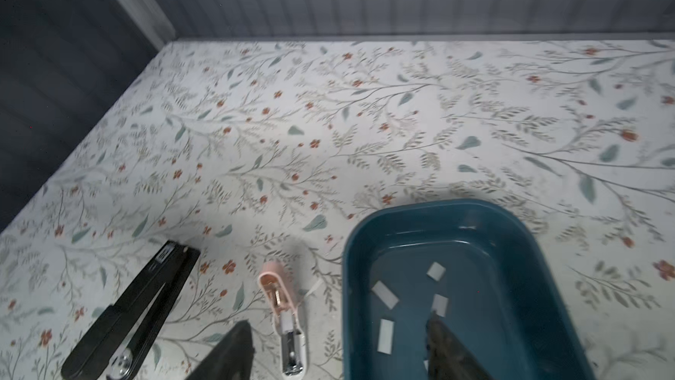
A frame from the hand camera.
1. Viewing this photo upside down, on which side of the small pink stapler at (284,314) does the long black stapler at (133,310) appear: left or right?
right
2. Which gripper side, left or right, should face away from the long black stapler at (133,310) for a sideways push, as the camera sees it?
right
